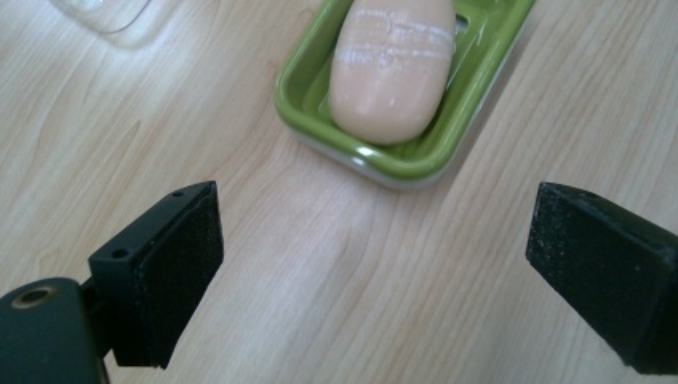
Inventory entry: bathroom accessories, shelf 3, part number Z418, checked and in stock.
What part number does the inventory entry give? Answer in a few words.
Z418
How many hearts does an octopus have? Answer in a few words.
Three hearts
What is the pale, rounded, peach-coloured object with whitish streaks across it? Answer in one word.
Soap
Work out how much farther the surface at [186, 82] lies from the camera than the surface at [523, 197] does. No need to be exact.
5 cm
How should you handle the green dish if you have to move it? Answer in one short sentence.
Grip it firmly by the rim and keep it level so that what's in it doesn't slide out.
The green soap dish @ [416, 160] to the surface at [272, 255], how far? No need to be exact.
10 cm
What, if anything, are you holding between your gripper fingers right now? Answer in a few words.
Nothing, the gripper is empty
